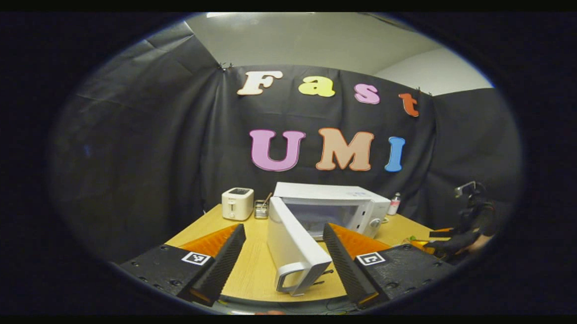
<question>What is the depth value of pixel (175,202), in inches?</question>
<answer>25.7 in</answer>
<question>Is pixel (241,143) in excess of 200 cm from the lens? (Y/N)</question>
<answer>N</answer>
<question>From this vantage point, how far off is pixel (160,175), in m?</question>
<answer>0.569 m</answer>
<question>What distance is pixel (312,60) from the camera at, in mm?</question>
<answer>1150 mm</answer>
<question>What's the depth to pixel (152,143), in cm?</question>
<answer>51.2 cm</answer>
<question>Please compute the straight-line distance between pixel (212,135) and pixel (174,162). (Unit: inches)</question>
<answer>11.8 in</answer>
